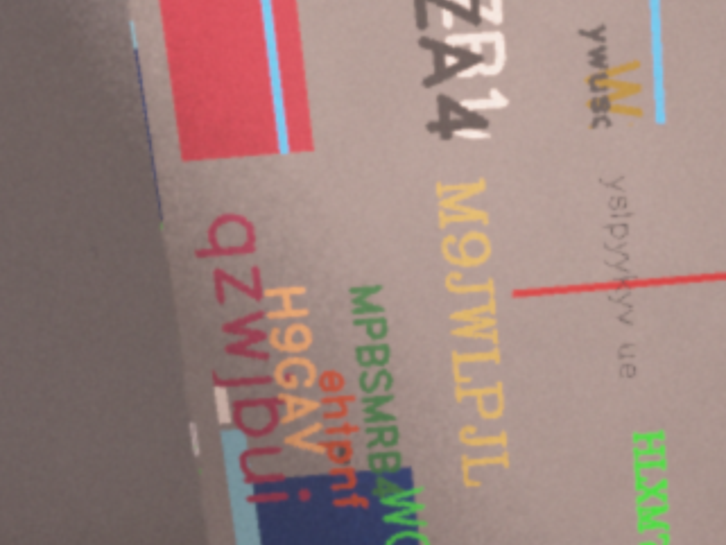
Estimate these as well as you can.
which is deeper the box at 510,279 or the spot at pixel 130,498 The spot at pixel 130,498 is farther.
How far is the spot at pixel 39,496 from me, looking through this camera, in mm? The depth is 304 mm.
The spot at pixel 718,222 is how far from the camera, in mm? About 237 mm from the camera.
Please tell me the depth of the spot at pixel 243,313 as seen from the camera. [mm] The camera is 248 mm from the spot at pixel 243,313.
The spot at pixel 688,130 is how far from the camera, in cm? Estimated at 23.5 cm.
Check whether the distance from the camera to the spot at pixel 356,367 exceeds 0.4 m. No.
